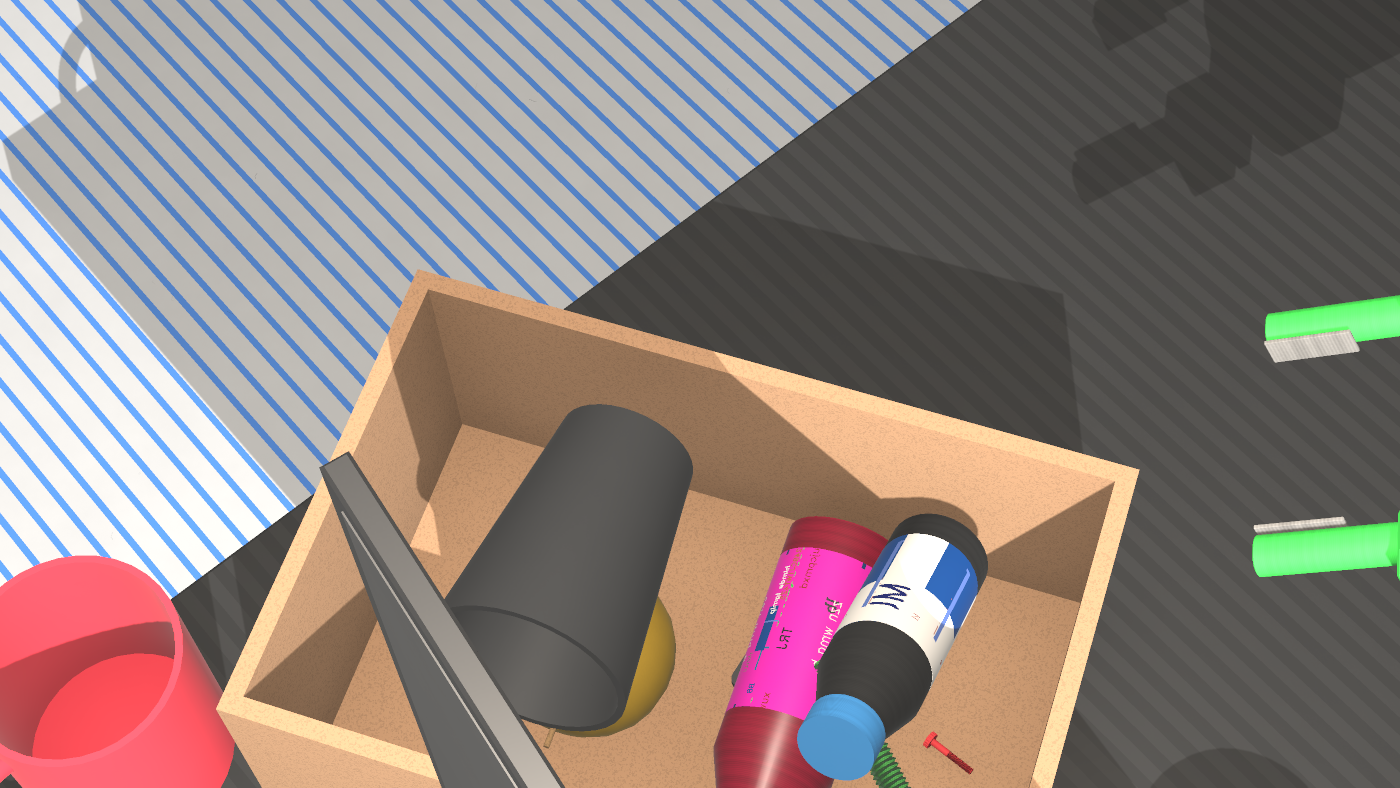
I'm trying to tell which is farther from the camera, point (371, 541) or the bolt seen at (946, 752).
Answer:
The bolt seen at (946, 752)
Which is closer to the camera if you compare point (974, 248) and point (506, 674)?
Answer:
Point (506, 674)
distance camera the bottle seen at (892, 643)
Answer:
34 in
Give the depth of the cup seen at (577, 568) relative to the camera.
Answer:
33 in
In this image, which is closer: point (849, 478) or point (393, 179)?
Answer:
Point (849, 478)
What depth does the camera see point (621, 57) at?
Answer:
88 in
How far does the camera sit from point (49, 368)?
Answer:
82 in
